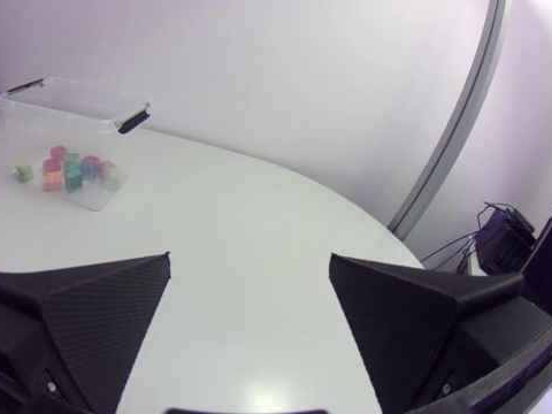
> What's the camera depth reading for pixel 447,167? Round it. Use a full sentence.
The range from the camera to pixel 447,167 is 59 cm.
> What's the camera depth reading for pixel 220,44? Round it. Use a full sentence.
The range from the camera to pixel 220,44 is 60 cm.
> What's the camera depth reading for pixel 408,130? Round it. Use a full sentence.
The range from the camera to pixel 408,130 is 79 cm.
